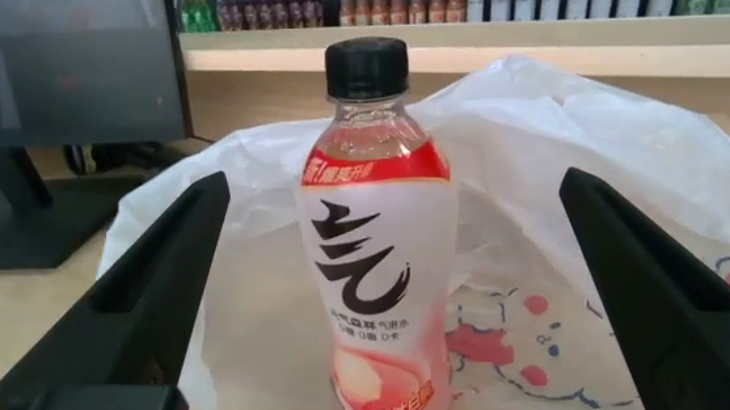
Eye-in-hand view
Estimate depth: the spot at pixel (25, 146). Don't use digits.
forty-three centimetres
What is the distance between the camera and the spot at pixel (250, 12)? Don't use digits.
one hundred seventy-six centimetres
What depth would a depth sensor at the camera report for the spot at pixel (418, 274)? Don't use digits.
sixteen centimetres
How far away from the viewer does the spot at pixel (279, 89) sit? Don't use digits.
fifty-one centimetres
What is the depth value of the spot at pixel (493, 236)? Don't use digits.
thirty-one centimetres
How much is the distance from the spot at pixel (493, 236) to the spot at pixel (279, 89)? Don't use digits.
thirty-two centimetres
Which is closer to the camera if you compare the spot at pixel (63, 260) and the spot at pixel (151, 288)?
the spot at pixel (151, 288)
